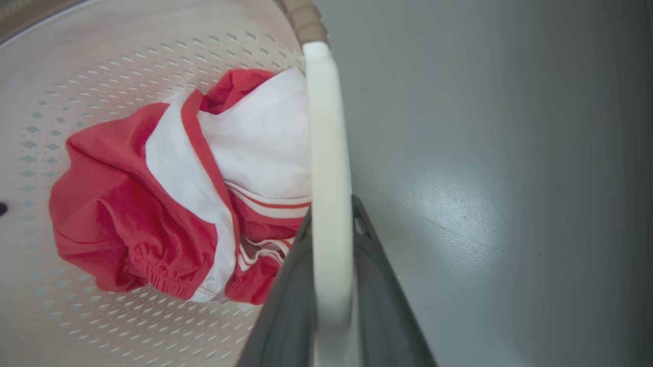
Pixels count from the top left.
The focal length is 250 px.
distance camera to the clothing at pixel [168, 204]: 17.4 centimeters
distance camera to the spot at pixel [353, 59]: 20.9 centimeters
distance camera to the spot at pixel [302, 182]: 16.2 centimeters
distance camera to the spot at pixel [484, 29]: 18.5 centimeters
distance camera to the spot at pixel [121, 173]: 17.5 centimeters
